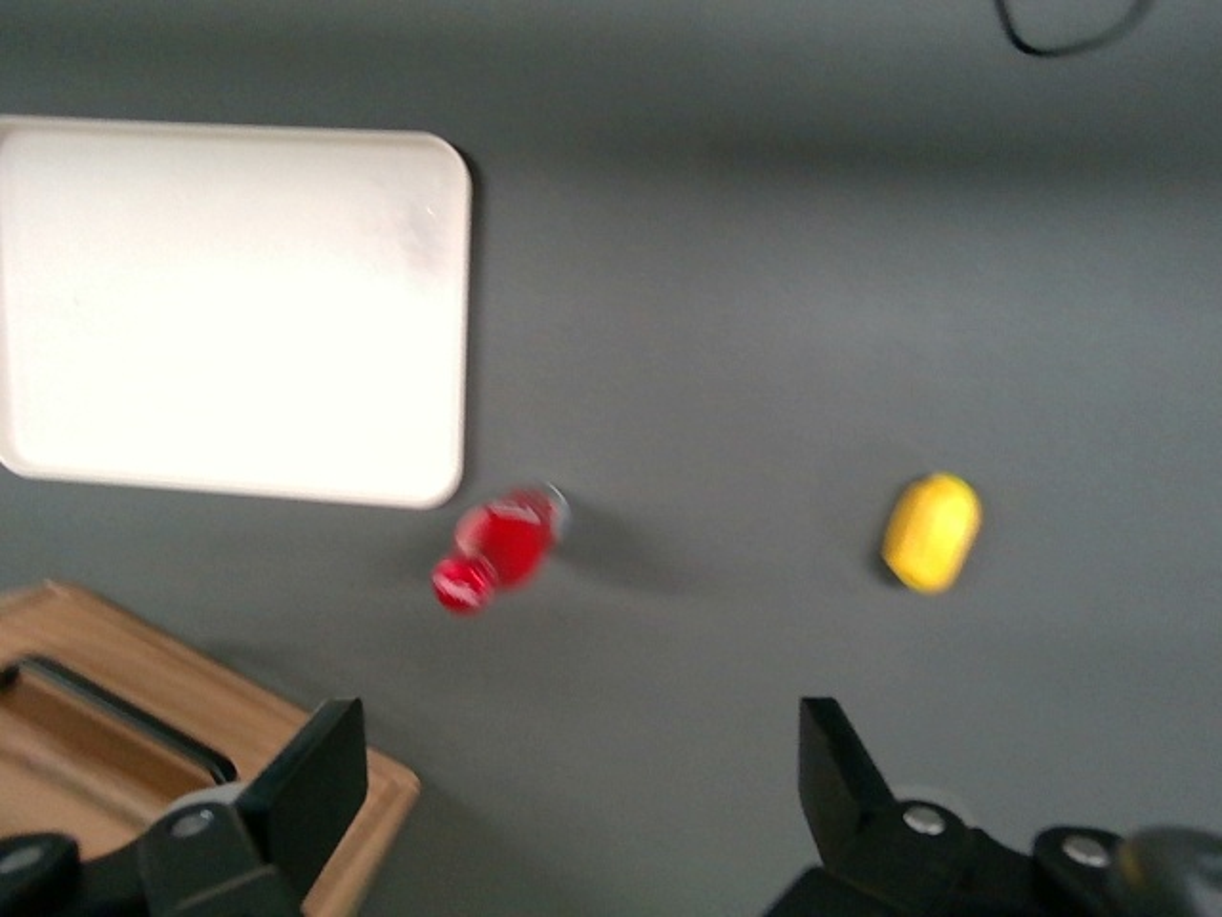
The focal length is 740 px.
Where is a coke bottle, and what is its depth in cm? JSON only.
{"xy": [499, 551], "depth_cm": 41.6}
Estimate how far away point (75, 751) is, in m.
0.452
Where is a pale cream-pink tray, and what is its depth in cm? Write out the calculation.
Position in the image: (231, 304)
Edges: (224, 493), (239, 127)
Apparent size = sqrt((239 - 224)**2 + (493 - 127)**2) = 366 px
Physical size ~ 27.3 cm
Distance from the camera = focal length * physical size / apparent size = 740 * 27.3 / 366 = 55.2 cm
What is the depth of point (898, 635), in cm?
54.9
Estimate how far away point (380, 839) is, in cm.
51.6
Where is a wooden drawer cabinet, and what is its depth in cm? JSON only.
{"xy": [117, 734], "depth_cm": 46.9}
